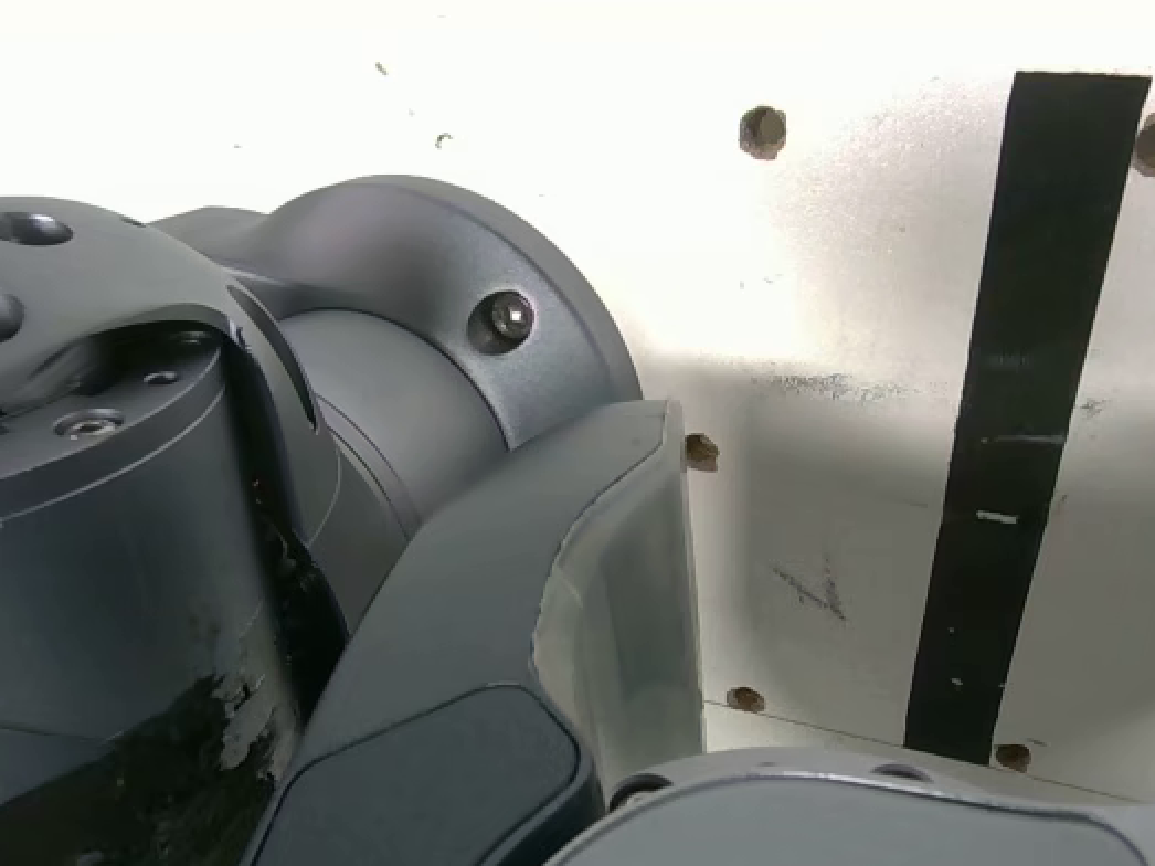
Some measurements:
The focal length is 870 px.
Q: How wide is the thin black strip at [1069, 124], for grasping purposes? Measure in centimeters. Round it.
A: 2 centimetres.
